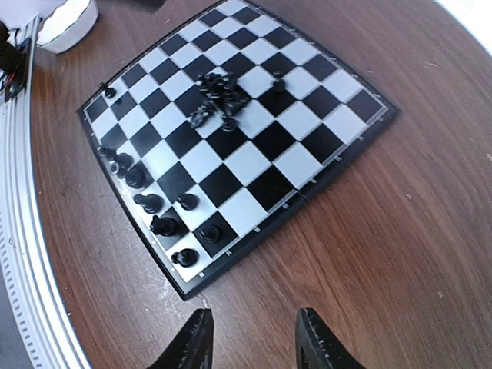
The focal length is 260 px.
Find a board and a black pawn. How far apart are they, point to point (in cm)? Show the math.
Board: at (251, 174), depth ≈ 23.4 cm
Black pawn: at (152, 203), depth ≈ 23.3 cm
Gap in the image plane ≈ 9.6 cm
Depth gap = 23.4 − 23.3 = 0.1 cm
Total distance = √(gap in the image plane² + depth gap²) = √(9.6² + 0.1²) = 9.6 cm
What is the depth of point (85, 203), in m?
0.27
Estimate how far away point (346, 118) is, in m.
0.24
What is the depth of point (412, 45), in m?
0.27
